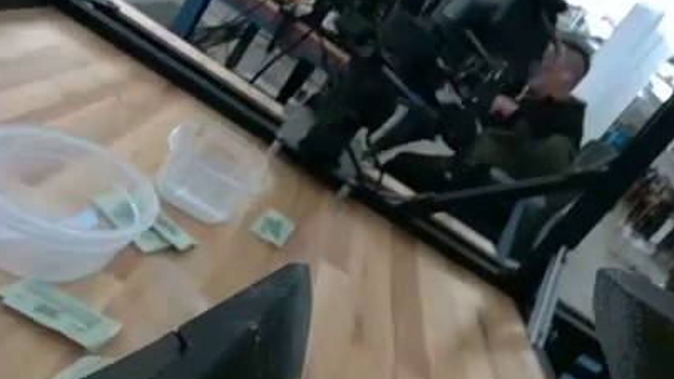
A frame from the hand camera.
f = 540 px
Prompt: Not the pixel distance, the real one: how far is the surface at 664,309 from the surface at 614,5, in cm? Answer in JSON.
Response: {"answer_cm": 427.0}

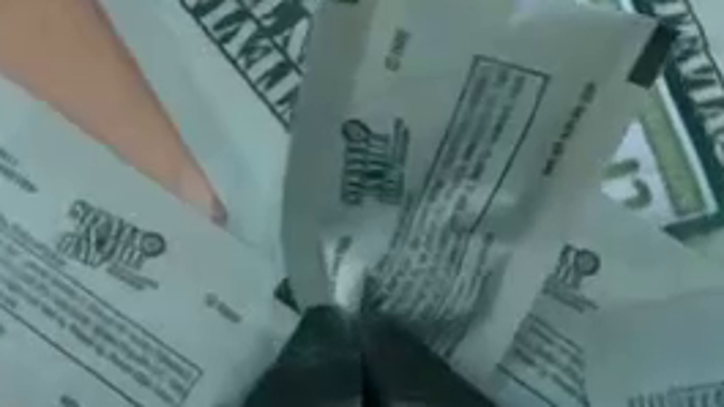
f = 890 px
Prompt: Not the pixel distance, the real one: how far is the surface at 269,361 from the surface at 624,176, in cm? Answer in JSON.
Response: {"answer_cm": 4.4}

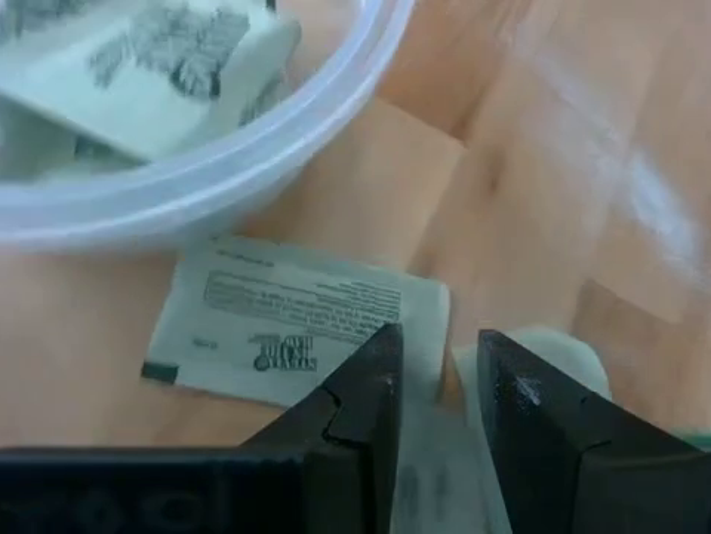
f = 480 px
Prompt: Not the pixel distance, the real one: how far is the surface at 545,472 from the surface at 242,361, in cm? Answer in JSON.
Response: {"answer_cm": 6.6}

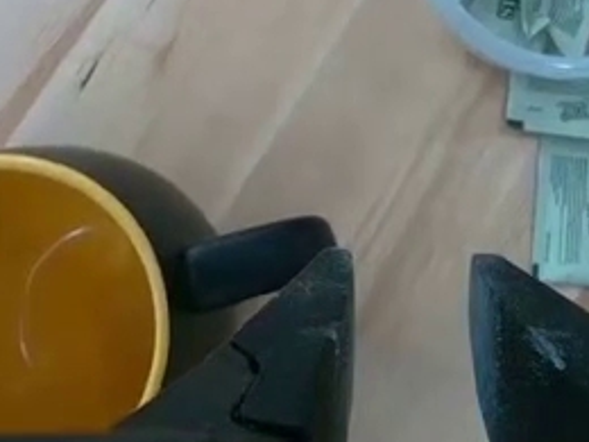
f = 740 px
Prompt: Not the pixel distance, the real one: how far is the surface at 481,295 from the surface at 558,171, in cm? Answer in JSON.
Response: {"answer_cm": 20.8}

